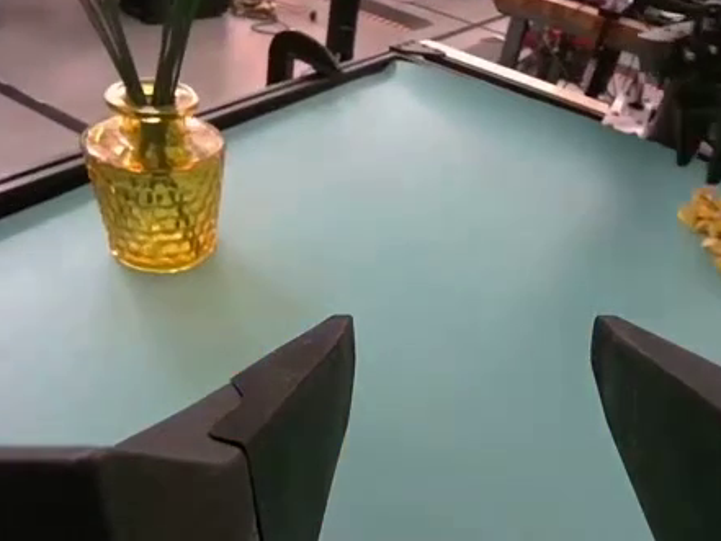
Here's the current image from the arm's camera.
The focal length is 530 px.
For a straight-on approach to the yellow vase located at <154, 149>, what lateral and vertical repositioning does the gripper need first? Measure in centimeters.
16.1cm to the left; 1.0cm up

The yellow vase located at <154, 149> is how far from the camera? Measure in centimeters.
28.5cm

